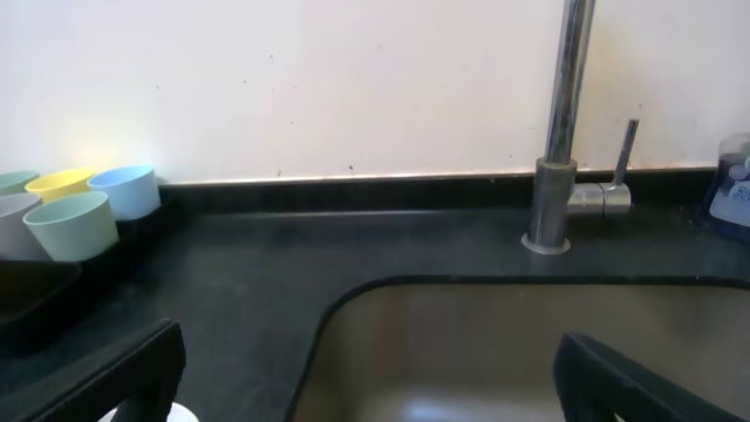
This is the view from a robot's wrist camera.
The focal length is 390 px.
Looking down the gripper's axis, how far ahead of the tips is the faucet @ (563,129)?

27.3 centimetres

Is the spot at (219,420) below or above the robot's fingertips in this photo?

below

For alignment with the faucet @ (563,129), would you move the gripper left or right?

right

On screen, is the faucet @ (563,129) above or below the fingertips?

above

